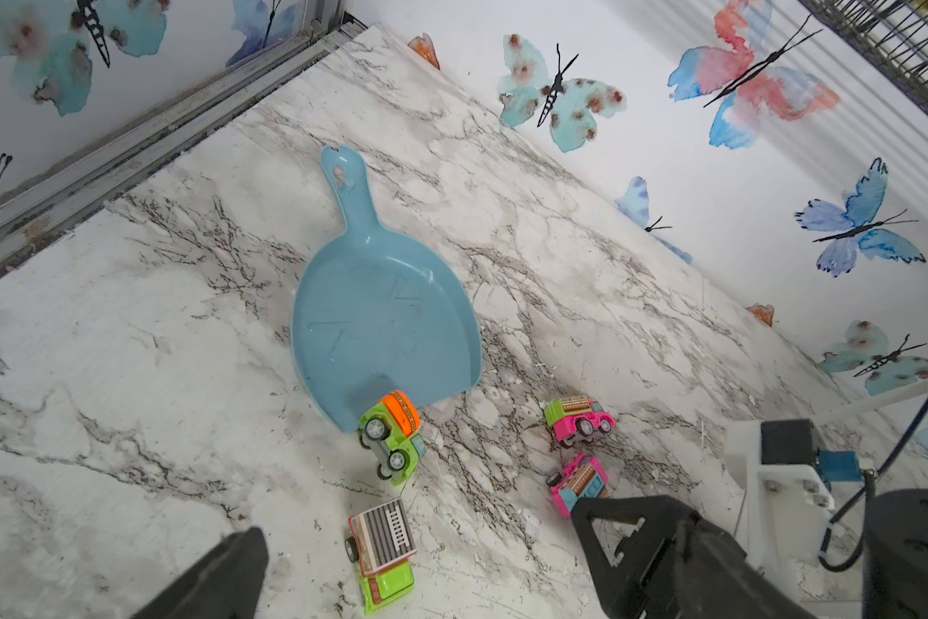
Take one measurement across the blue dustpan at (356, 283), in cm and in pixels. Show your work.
Actual size ≈ 12.0 cm
Opposite edges: (294, 305), (437, 255)
Size in pixels = √((437 − 294)² + (305 − 255)²) = 151 px
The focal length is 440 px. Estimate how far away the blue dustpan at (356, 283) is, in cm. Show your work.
Distance from the camera = focal length × actual size ÷ size in pixels = 440 × 12.0 ÷ 151 = 35.0 cm
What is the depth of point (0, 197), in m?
0.29
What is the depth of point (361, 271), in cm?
34.6
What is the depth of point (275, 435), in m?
0.27
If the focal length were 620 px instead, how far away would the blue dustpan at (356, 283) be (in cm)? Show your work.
Distance from the camera = focal length × actual size ÷ size in pixels = 620 × 12.0 ÷ 151 = 49.3 cm
